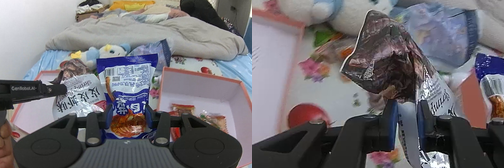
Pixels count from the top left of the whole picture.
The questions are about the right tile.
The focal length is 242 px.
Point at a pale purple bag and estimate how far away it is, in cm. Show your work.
Pixel: (441, 33)
Endpoints: (425, 3), (470, 57)
Apparent size = sqrt((470 - 425)^2 + (57 - 3)^2) = 70 px
Real size: about 16.4 cm
Distance = focal length * real size / apparent size = 242 * 16.4 / 70 = 56.7 cm
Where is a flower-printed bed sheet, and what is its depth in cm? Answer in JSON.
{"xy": [317, 98], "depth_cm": 36.0}
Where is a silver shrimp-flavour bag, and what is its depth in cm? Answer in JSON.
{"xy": [389, 59], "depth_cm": 16.6}
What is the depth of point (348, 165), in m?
0.06
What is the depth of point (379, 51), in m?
0.17
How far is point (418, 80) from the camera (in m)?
0.16
